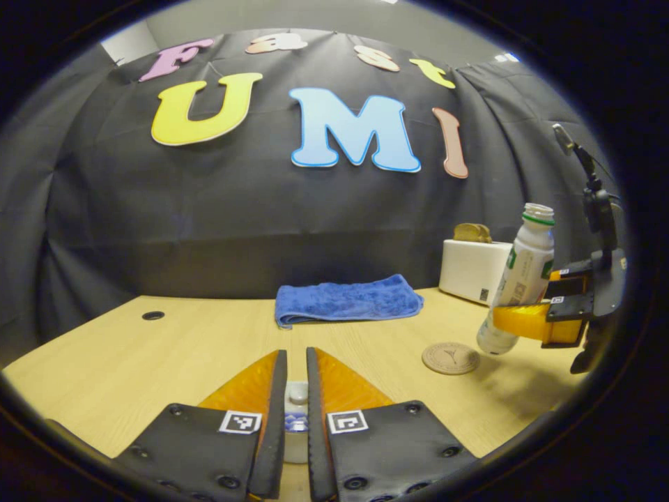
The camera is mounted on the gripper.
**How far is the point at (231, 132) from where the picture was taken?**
49.1 cm

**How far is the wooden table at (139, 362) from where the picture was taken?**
19.5 cm

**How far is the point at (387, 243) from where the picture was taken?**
62.3 cm

